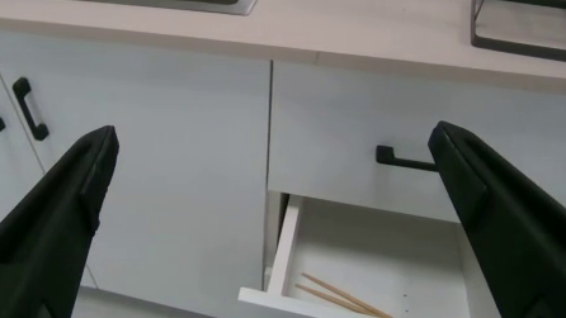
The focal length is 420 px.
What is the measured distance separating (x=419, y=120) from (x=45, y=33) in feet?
1.502

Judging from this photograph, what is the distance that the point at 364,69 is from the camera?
1.454 ft

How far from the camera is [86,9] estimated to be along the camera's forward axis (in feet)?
1.635

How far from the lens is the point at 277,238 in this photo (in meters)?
0.685

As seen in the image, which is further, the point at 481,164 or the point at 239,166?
the point at 239,166

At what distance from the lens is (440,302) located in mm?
696

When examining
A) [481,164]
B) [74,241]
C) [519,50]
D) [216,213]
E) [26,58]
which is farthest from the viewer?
[216,213]

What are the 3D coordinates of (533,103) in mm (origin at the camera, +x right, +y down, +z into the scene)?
(263, -59, 460)

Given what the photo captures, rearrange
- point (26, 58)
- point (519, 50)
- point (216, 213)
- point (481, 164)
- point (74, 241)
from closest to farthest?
point (74, 241), point (481, 164), point (519, 50), point (26, 58), point (216, 213)

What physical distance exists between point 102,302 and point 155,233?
1.312ft

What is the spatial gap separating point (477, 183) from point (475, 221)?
0.011m

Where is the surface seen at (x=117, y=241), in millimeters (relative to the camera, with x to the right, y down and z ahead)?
(-321, 159, 767)

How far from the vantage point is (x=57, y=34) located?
0.473 metres

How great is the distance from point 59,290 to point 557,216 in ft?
0.354

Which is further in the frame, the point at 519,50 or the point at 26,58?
the point at 26,58

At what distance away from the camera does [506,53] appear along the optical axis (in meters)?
0.455

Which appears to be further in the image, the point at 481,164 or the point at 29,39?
the point at 29,39

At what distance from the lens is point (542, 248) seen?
0.087m

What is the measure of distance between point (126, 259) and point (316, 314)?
47.9 cm

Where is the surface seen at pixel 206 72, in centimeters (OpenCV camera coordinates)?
(-9.5, -10.4, 49.4)

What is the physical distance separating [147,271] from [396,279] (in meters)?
0.481

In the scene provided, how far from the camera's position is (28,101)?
0.575 m

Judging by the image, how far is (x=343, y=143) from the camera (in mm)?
534
